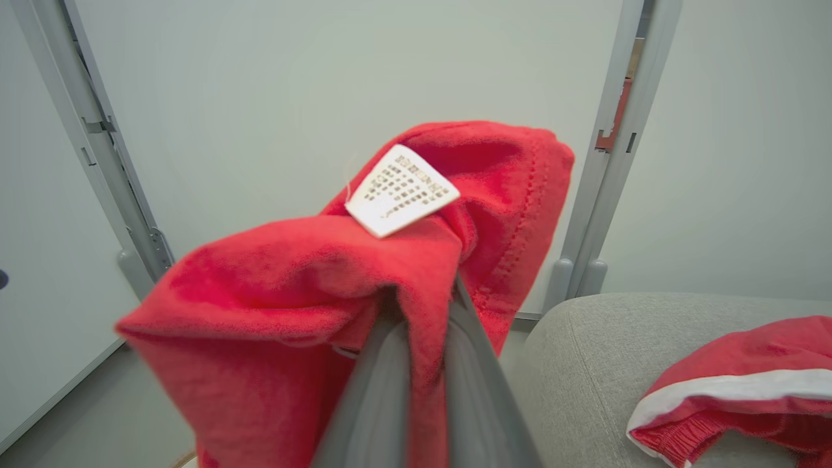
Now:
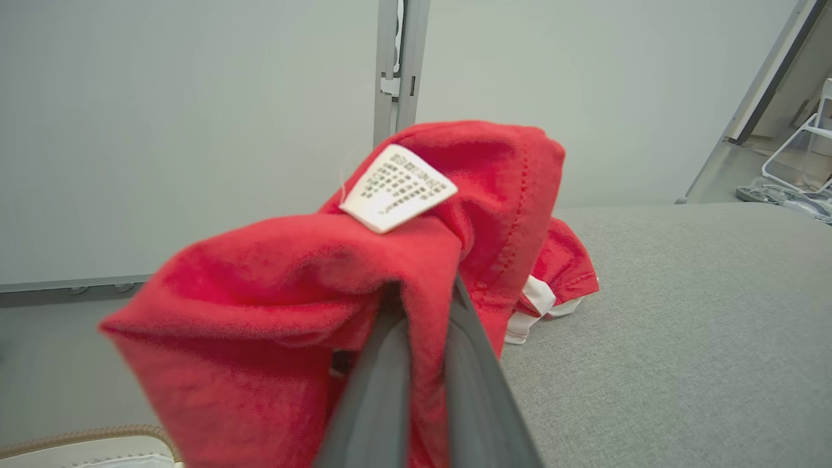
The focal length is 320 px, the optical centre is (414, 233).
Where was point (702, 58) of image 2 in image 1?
out of view
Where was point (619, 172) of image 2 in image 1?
out of view
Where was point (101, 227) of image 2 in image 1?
hidden
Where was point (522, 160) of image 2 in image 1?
moved
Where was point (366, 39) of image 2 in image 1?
[585, 98]
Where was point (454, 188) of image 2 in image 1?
moved
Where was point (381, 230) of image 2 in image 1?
moved
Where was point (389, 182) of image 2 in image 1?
moved
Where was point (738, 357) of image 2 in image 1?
out of view
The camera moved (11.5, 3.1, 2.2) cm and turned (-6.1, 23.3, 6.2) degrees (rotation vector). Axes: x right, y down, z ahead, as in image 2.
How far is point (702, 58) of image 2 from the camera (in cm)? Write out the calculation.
Match in image 1: out of view, so can't triangulate
Depth ≈ 72.6 cm
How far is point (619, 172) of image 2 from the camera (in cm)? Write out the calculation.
Match in image 1: out of view, so can't triangulate
Depth ≈ 85.9 cm
